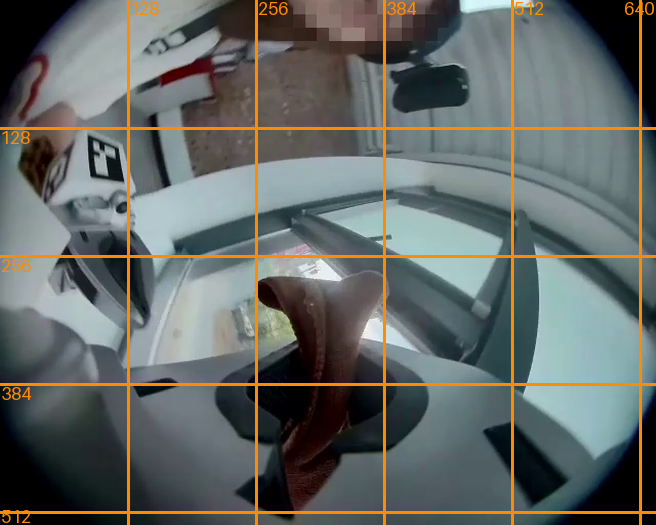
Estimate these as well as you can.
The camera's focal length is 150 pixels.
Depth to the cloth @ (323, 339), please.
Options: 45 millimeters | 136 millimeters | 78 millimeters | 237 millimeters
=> 78 millimeters
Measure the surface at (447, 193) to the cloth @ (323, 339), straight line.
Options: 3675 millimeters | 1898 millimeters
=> 1898 millimeters
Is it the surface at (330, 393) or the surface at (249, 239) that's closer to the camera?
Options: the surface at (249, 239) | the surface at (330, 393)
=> the surface at (330, 393)
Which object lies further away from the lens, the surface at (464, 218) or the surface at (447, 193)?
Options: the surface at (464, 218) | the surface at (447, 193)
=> the surface at (447, 193)
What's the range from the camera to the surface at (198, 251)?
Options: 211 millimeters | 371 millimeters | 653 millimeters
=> 653 millimeters
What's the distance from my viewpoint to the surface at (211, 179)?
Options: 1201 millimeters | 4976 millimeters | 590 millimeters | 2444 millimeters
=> 590 millimeters
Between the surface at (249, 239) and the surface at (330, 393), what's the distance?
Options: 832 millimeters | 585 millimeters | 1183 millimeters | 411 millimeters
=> 832 millimeters
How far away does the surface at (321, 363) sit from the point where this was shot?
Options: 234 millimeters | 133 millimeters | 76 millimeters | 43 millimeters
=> 76 millimeters
